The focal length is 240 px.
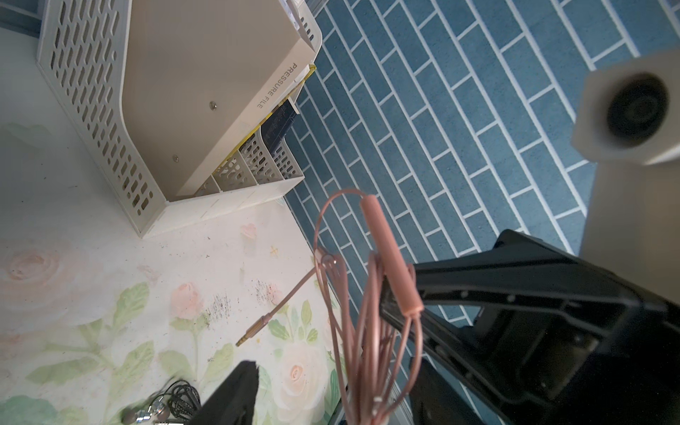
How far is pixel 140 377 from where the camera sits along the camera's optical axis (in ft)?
0.888

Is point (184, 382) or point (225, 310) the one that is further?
point (225, 310)

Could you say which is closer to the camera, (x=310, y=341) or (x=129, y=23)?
(x=129, y=23)

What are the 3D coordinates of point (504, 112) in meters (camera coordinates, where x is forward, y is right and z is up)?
(0.431, 0.313, 0.196)

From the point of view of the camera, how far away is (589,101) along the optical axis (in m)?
0.093

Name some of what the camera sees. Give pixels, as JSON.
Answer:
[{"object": "pink coil", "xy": [368, 331]}]

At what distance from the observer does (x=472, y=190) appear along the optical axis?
479 mm

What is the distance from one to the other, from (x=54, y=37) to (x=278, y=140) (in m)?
0.306

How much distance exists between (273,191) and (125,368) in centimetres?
34.1

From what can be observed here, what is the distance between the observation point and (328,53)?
0.545 metres

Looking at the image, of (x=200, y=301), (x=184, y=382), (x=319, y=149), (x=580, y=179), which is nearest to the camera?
(x=184, y=382)

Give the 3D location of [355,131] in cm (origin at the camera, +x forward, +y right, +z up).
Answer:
(55.4, 5.3, 20.9)

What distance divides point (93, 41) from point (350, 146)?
43.1 centimetres

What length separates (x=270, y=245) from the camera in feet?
1.669

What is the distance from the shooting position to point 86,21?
0.263 meters

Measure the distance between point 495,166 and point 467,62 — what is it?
0.617 ft

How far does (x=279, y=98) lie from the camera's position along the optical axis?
24.5 cm

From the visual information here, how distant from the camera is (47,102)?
1.034 ft
